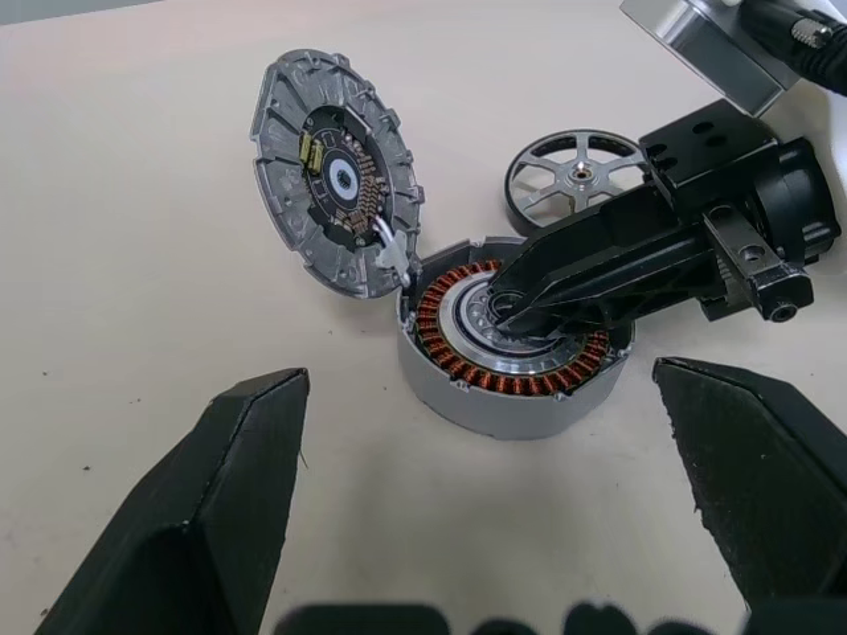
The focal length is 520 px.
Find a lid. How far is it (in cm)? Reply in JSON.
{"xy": [342, 195], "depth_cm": 17.5}
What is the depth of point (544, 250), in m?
0.188
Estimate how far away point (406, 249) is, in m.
0.194
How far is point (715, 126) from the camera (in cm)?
14.8
